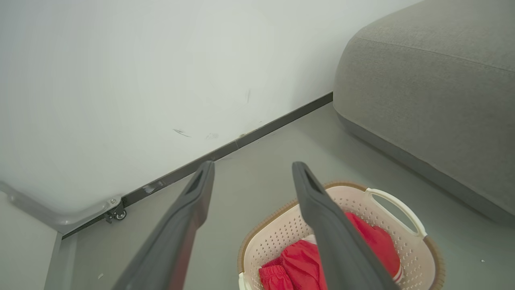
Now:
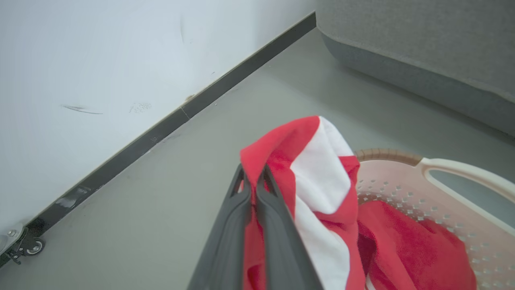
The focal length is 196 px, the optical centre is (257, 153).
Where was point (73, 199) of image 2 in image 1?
[153, 188]
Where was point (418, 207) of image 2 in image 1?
[370, 218]
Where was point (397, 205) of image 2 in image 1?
[361, 217]
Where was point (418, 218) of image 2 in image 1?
[371, 225]
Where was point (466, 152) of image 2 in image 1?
[422, 200]
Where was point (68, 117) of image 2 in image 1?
[172, 135]
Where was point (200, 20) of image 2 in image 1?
[261, 91]
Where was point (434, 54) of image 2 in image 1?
[395, 136]
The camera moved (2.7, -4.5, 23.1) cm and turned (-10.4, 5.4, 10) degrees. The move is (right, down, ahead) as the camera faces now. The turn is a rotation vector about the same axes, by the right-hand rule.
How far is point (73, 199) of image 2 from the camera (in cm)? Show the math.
In image 1: (153, 188)
Lens distortion: too large to triangulate
Estimated depth ≈ 48.9 cm
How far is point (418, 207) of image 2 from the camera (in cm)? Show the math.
In image 1: (370, 218)
Lens distortion: too large to triangulate
Estimated depth ≈ 22.5 cm
